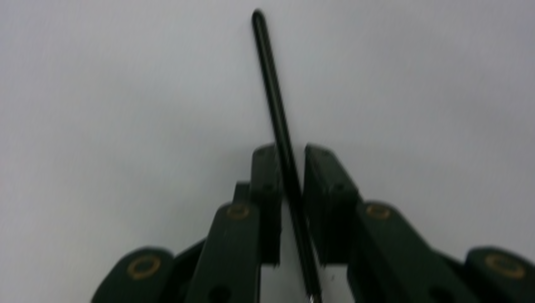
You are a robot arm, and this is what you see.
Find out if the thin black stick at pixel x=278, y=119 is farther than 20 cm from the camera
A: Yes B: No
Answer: B: No
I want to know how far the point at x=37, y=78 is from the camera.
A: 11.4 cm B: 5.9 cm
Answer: A: 11.4 cm
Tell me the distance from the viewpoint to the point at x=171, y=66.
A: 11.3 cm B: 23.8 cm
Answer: A: 11.3 cm
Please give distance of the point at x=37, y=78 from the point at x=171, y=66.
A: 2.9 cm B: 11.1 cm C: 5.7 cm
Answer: C: 5.7 cm
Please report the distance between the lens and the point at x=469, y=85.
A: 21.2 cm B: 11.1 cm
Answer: B: 11.1 cm
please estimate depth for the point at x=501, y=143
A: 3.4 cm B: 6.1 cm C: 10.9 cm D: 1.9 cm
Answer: C: 10.9 cm
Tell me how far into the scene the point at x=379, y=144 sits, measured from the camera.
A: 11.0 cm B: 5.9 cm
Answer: A: 11.0 cm
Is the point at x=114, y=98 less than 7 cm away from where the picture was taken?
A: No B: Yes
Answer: A: No
